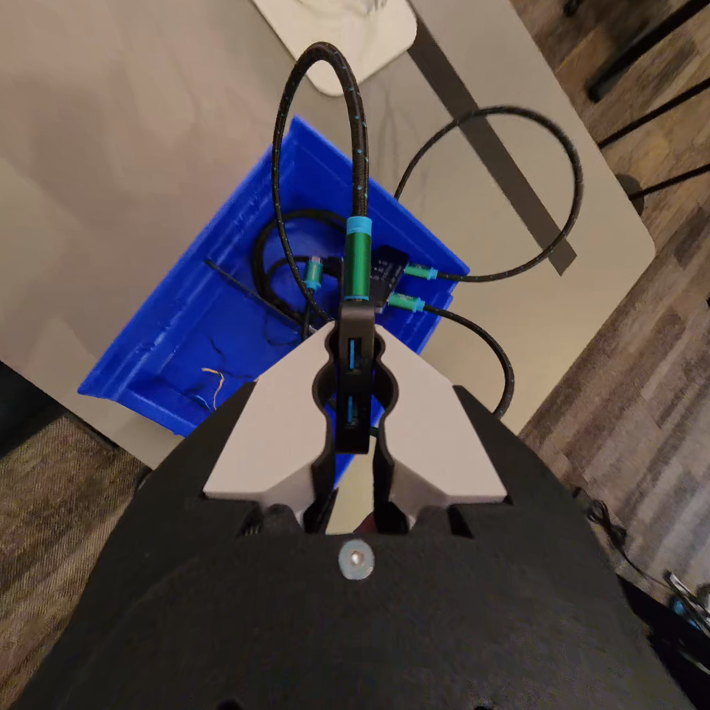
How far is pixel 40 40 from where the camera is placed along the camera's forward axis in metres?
0.282

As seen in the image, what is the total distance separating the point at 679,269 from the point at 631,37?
3.653 feet

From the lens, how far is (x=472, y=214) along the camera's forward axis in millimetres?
417

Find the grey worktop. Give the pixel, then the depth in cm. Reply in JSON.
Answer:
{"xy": [115, 154], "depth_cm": 30.2}

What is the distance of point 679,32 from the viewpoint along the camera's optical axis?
1.472m

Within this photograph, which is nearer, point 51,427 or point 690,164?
point 51,427

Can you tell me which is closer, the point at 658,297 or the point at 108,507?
the point at 108,507

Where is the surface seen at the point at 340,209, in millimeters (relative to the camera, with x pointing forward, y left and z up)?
(326, 16, 159)

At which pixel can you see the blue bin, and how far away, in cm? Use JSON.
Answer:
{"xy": [184, 326], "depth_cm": 30.5}

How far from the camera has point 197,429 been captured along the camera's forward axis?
3.06 inches

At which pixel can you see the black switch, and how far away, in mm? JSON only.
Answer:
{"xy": [388, 265], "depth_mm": 310}

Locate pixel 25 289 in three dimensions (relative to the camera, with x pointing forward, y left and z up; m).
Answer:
(0.286, 0.317, 0.063)

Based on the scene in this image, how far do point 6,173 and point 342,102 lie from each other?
35.1 cm

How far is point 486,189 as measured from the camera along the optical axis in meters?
0.421

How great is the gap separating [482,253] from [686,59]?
7.429 feet

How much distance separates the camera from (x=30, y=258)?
287 mm

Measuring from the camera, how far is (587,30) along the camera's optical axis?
1.314 meters

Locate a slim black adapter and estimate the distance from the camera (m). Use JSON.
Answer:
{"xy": [355, 388], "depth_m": 0.113}

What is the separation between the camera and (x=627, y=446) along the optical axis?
59.01 inches

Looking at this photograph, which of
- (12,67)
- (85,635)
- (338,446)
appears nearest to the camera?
(85,635)

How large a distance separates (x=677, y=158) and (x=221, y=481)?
2.425 meters

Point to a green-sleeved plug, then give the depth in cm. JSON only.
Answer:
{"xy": [357, 265], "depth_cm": 11.5}
